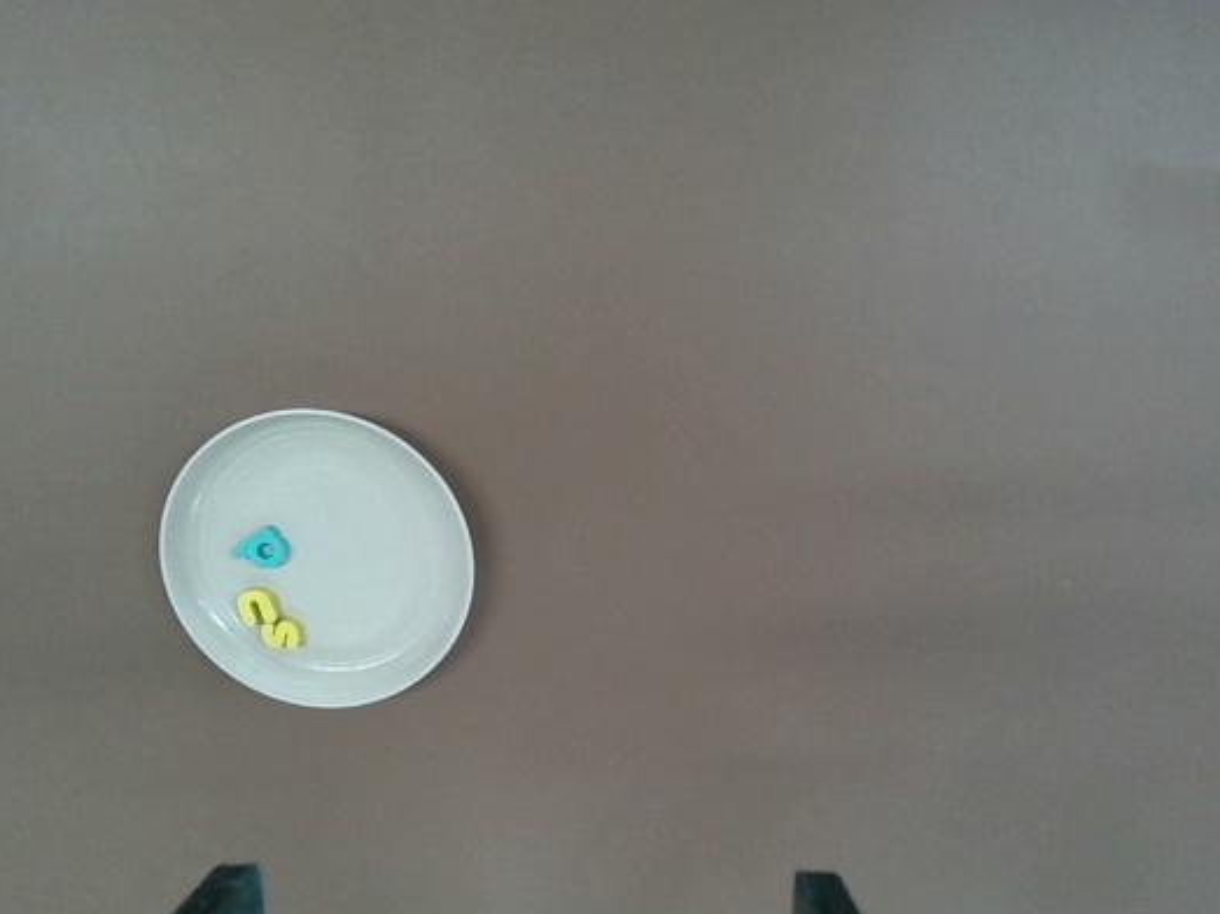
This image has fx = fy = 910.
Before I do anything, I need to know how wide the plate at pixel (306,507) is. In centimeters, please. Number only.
19.6
